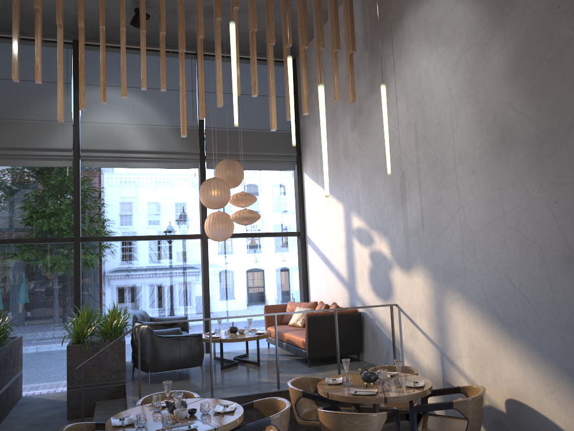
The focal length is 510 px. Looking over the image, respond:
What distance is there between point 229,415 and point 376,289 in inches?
132

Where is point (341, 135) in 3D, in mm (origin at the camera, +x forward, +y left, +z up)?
(7962, -845, 1239)

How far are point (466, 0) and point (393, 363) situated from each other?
4297 mm

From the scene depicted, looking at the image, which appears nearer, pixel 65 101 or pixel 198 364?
pixel 198 364

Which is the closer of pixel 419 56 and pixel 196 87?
pixel 419 56

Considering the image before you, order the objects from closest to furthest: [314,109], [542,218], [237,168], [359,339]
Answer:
[542,218]
[359,339]
[237,168]
[314,109]

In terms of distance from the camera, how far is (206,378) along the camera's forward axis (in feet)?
21.9

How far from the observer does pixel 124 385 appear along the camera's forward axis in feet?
21.5

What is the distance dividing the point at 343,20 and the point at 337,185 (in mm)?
2531

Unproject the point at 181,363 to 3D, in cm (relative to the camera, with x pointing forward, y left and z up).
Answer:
(651, 133, -188)

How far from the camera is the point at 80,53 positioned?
5.94 meters

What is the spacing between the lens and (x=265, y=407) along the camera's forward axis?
465cm

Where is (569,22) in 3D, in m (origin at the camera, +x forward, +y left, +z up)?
(3.96, -2.18, 1.49)

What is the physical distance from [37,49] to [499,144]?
5.04 m

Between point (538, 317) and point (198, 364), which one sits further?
point (198, 364)

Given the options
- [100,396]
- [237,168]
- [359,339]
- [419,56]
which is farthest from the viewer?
[237,168]

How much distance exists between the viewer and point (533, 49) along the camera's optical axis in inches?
169

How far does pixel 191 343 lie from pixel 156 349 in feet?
1.47

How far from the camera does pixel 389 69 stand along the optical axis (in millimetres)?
6532

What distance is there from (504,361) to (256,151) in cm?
589

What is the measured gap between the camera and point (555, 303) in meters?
4.11

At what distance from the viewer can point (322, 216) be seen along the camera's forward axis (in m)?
8.74

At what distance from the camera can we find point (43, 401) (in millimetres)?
7349
